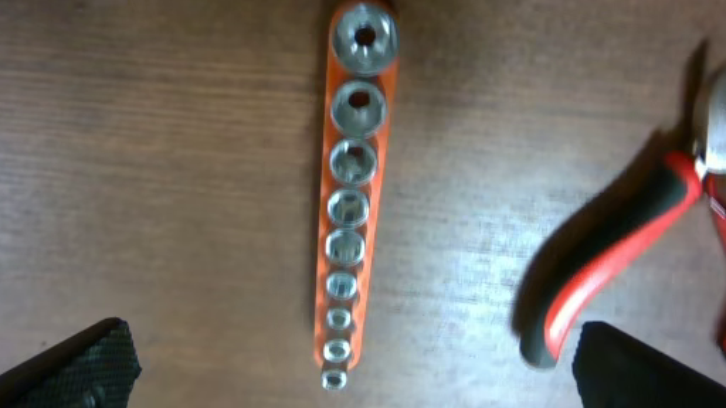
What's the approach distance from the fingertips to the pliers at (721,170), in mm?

44 millimetres

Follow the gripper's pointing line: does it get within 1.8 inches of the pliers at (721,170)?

No

